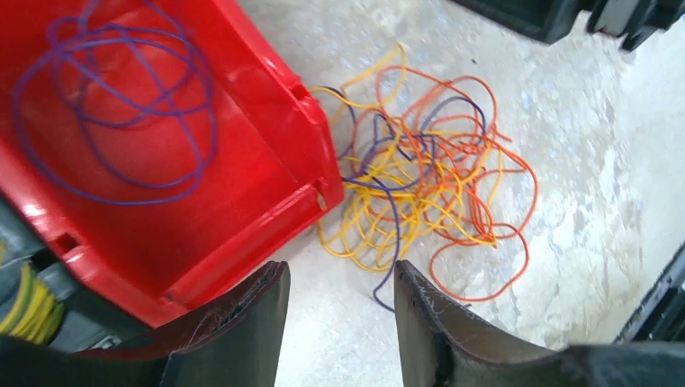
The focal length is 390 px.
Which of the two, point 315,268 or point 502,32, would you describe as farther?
point 502,32

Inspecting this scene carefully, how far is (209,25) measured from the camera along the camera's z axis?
20.5 centimetres

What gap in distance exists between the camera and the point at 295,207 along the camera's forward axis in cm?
21.4

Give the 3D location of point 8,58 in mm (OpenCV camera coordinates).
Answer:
(-167, -68, 203)

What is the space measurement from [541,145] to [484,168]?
0.07 meters

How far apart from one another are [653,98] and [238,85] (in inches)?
15.69

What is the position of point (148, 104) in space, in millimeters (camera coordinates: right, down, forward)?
(-115, -53, 236)

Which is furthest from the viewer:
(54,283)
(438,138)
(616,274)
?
(616,274)

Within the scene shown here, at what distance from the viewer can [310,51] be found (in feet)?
0.90

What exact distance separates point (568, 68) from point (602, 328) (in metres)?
0.23

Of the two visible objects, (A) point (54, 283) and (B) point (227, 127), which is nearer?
(A) point (54, 283)

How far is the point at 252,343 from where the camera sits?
96mm

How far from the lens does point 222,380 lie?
2.96 inches

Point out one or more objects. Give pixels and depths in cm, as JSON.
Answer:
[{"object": "red bin", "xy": [283, 103], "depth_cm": 19.6}, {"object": "table", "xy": [585, 138], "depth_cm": 33.6}]

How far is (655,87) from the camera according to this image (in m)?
0.38

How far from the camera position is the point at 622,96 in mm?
358

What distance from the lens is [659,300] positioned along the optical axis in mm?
332
